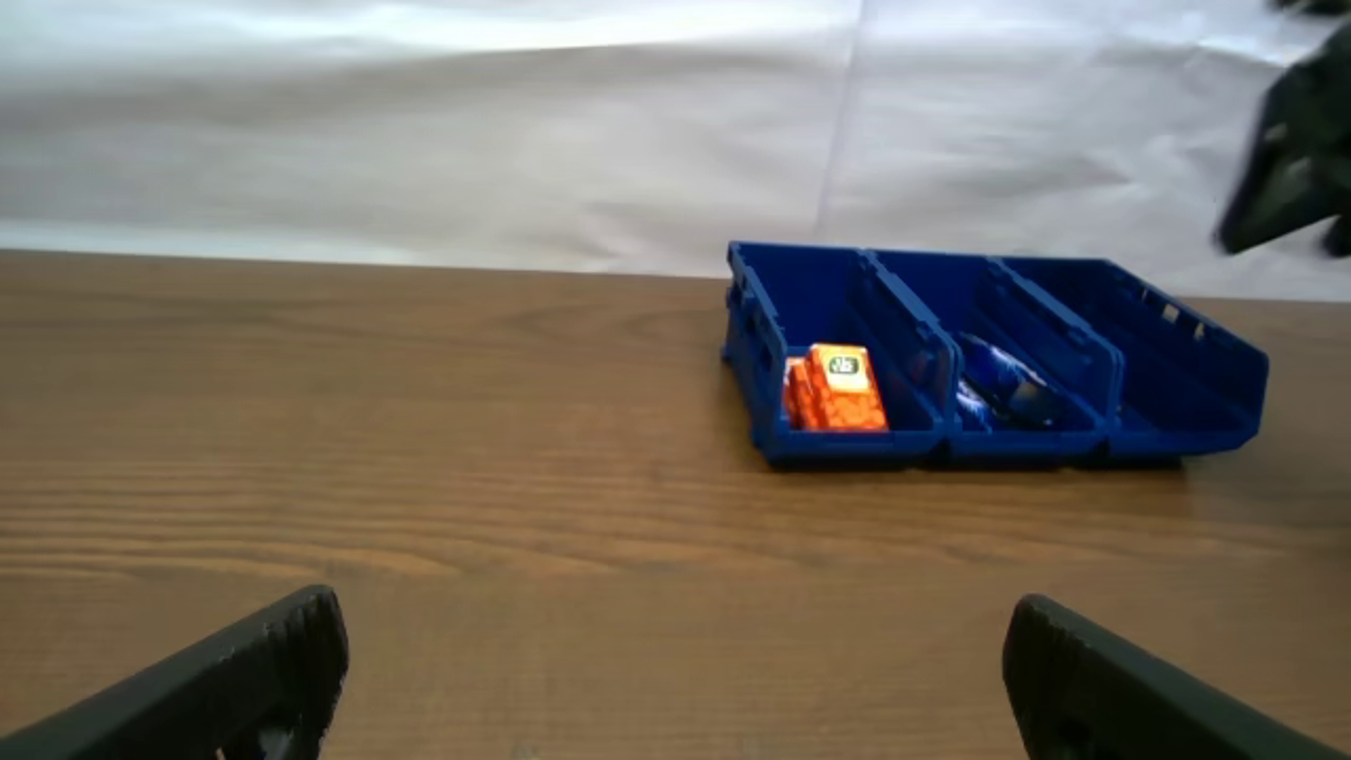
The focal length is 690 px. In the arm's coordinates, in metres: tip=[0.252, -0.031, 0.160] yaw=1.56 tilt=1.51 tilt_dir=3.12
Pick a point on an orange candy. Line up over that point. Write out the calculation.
Orange candy: at (834, 385)
Where the gripper would land: below the image
Offset right in the image ~ 0.095 m
Offset up in the image ~ 0.283 m
Image right, in the arm's axes = (cos(yaw), sin(yaw)) = (cos(1.56), sin(1.56)) = (0.011, 1.000)
Image up, in the arm's axes = (-sin(yaw), cos(yaw)) = (-1.000, 0.011)
Move = offset right * image right + offset up * image up = 0.095 * (0.011, 1.000) + 0.283 * (-1.000, 0.011) = (-0.282, 0.098) m
Goal = tip + move = (0.252, -0.031) + (-0.282, 0.098) = (-0.030, 0.067) m
Length of the move = sqrt((-0.282)**2 + 0.098**2) = 0.299 m
Lined up before the move (within 0.02 m)? 0.299 >= 0.02, so no
